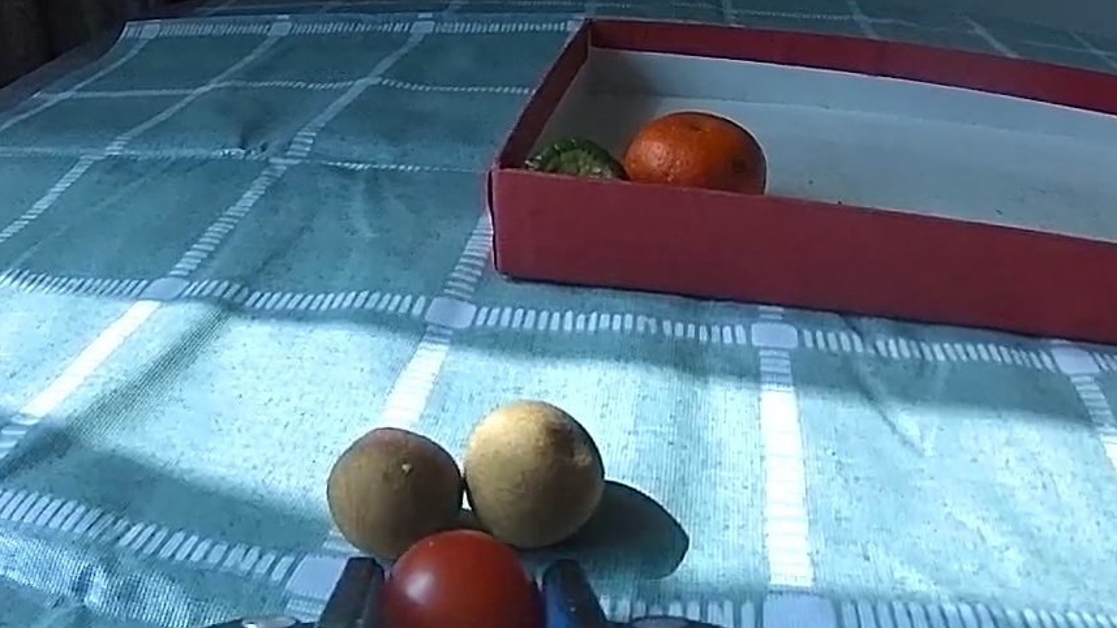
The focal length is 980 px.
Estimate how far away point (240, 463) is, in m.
0.216
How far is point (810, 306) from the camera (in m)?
0.264
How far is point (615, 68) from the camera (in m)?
0.417
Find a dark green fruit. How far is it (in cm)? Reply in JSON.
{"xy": [572, 158], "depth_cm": 27.7}
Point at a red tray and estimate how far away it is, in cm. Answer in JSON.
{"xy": [885, 271], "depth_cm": 24.9}
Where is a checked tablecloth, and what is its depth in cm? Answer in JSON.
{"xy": [103, 249], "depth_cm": 31.5}
